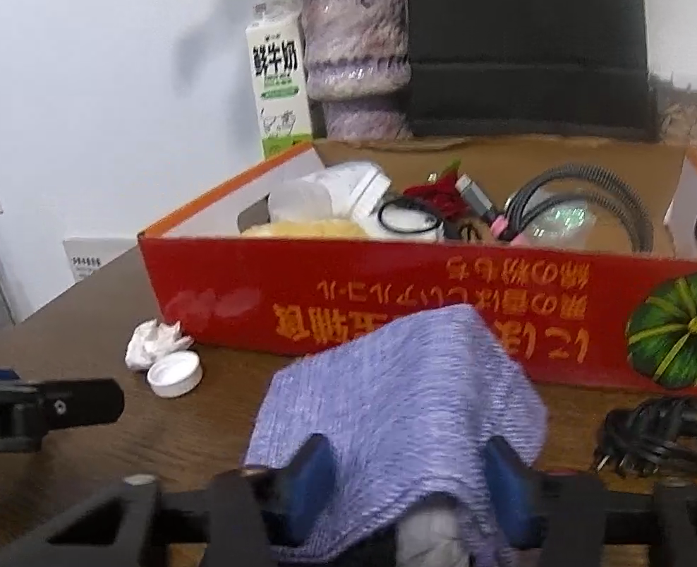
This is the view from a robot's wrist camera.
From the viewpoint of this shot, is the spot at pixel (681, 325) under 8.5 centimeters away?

nope

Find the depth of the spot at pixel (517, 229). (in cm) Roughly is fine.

about 28 centimeters

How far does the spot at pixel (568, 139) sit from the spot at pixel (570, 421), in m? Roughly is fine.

about 0.26 meters

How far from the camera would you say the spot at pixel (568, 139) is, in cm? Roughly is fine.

about 38 centimeters

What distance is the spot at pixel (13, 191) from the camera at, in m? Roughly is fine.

about 1.26 meters

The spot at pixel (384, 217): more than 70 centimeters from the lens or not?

nope

